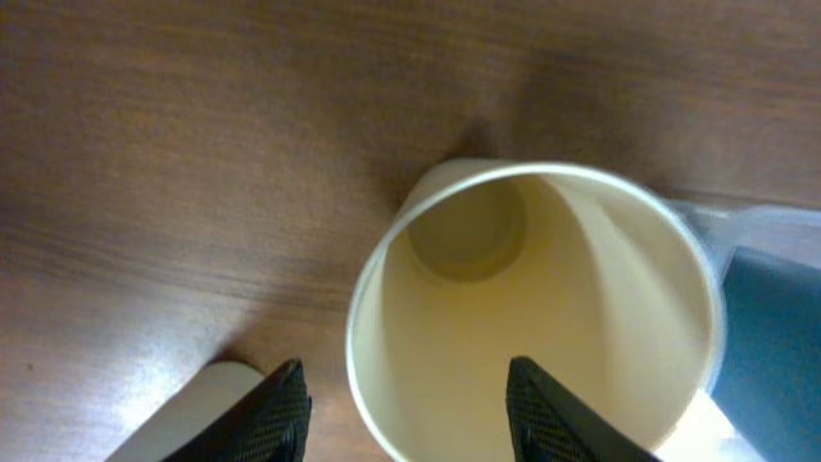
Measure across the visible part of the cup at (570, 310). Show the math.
True size ≈ 8.8 cm
Endpoints: (350, 310), (722, 310)
Size in the image = 722 - 350 = 372 px
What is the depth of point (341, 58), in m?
0.244
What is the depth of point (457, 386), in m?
0.155
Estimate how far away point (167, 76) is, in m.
0.250
